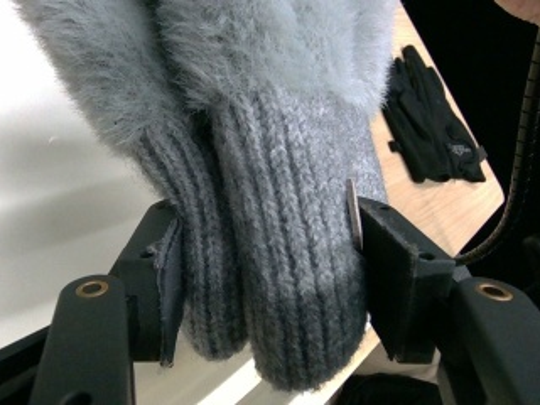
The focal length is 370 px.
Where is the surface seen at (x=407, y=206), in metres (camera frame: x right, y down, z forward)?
(0.146, 0.004, 0.406)

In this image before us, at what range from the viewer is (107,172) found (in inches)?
7.91

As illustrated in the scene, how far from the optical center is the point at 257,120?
0.078 m

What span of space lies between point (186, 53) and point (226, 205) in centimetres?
3.5

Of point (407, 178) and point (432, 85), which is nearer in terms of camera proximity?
point (407, 178)

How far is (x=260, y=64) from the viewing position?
7.8 cm

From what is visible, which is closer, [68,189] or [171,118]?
[171,118]

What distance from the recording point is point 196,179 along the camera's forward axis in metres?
0.085

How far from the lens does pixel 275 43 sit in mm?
79

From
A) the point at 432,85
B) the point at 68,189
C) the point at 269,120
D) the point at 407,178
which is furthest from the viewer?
the point at 432,85

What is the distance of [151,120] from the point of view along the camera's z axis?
0.277 ft

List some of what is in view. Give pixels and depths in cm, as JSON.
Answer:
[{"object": "ribbed cuffs", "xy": [275, 220], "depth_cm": 7.9}]

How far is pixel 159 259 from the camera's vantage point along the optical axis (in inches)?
2.77

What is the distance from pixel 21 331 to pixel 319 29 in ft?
0.550

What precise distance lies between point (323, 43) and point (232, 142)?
0.032 metres

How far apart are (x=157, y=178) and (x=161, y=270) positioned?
26 mm

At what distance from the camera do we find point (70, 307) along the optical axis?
0.058 meters

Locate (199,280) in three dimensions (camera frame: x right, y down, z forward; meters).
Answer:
(-0.017, 0.018, 0.085)
